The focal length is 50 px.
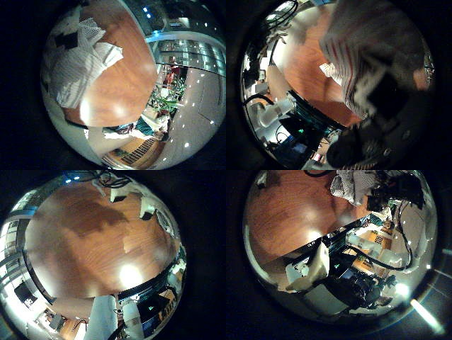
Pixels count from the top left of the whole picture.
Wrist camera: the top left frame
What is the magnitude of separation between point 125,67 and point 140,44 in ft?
0.61

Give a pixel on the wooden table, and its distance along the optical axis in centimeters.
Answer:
[120,92], 26.1 centimeters

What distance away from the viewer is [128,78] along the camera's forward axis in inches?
11.51

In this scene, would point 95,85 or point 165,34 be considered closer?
point 95,85

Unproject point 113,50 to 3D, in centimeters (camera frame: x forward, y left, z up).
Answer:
(18.2, 8.4, 9.2)

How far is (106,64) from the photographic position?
0.17 m

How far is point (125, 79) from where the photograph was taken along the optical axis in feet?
0.91

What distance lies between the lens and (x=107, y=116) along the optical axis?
211 mm

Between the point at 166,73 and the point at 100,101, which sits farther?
the point at 166,73

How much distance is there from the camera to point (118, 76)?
0.784 ft

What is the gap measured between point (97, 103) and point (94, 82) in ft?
0.30

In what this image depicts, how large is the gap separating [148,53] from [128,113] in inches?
18.81

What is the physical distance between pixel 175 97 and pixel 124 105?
19.858 feet

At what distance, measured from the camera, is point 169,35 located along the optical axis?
18.05 inches

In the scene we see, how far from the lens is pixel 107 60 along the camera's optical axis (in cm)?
17.4

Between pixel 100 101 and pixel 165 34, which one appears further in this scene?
pixel 165 34

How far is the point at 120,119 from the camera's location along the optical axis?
28.5 cm

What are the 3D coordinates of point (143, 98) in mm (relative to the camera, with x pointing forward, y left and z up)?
(456, -68, -217)
